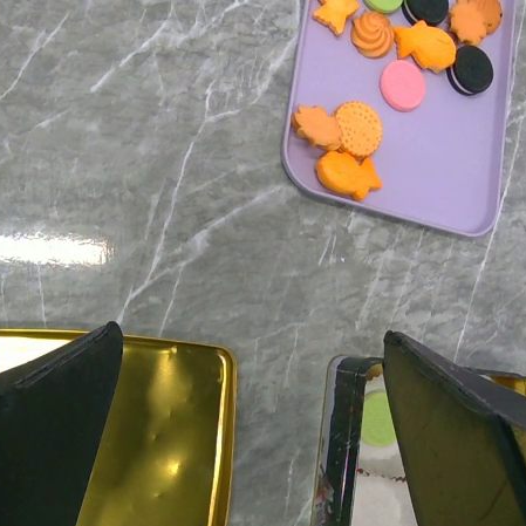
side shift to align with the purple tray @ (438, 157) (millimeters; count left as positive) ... -160
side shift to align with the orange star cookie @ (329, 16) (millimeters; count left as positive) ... -53
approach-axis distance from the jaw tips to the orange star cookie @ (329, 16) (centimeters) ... 33.7
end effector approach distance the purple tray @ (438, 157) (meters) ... 0.281
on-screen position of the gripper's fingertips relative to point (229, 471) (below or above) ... above
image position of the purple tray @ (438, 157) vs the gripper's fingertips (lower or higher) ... higher
